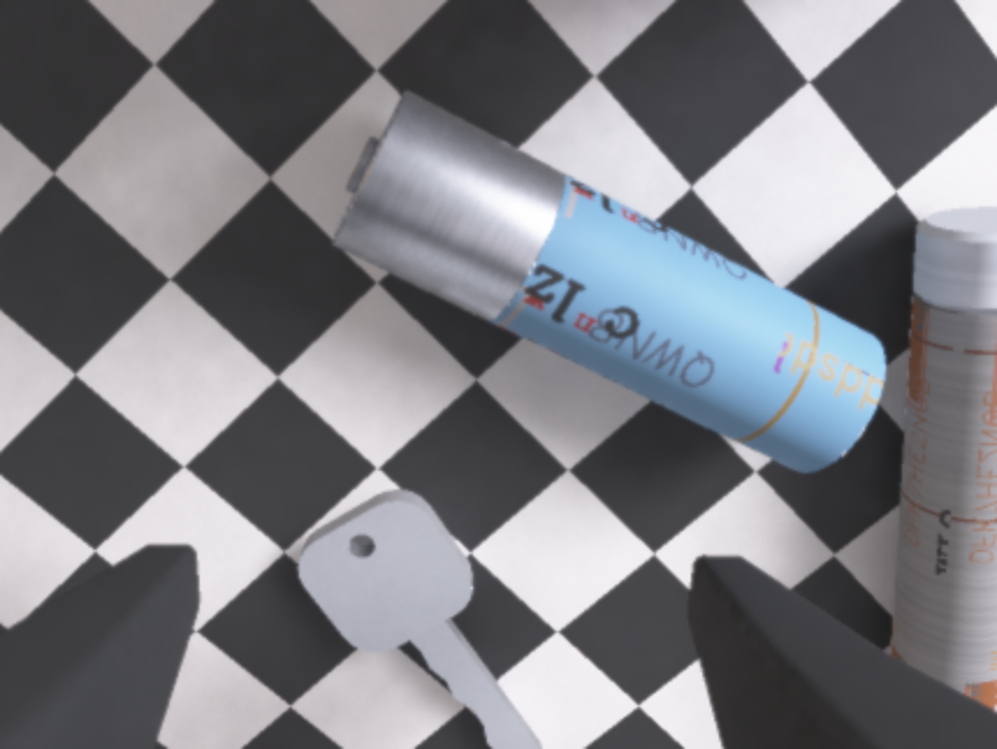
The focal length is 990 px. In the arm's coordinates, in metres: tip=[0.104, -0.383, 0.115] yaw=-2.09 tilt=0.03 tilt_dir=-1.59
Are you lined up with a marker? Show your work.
Marker: at (972, 441)
Spot straight below the gripper: (443, 497)
Error right in the picture ~ 0.070 m
Error up in the picture ~ 0.017 m
Picture right, in the arm's axes = (cos(yaw), sin(yaw)) = (cos(-2.09), sin(-2.09)) = (-0.496, -0.868)
Picture up, in the arm's axes = (-sin(yaw), cos(yaw)) = (0.868, -0.496)
Move = error right * picture right + error up * picture up = 0.070 * (-0.496, -0.868) + 0.017 * (0.868, -0.496) = (-0.020, -0.069) m
New position = tip + move = (0.104, -0.383) + (-0.020, -0.069) = (0.084, -0.452) m
Length of the move = sqrt((-0.020)**2 + (-0.069)**2) = 0.072 m
Lined up (within 0.02 m)? 0.072 >= 0.02, so no
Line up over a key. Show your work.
Key: at (411, 604)
Spot straight below the gripper: (443, 497)
Error right in the picture ~ -0.004 m
Error up in the picture ~ -0.016 m
Picture right, in the arm's axes = (cos(yaw), sin(yaw)) = (cos(-2.09), sin(-2.09)) = (-0.496, -0.868)
Picture up, in the arm's axes = (-sin(yaw), cos(yaw)) = (0.868, -0.496)
Move = error right * picture right + error up * picture up = -0.004 * (-0.496, -0.868) + (-0.016) * (0.868, -0.496) = (-0.012, 0.011) m
New position = tip + move = (0.104, -0.383) + (-0.012, 0.011) = (0.092, -0.372) m
Length of the move = sqrt((-0.012)**2 + 0.011**2) = 0.016 m
Lined up before moving (within 0.02 m)? 0.016 < 0.02, so yes
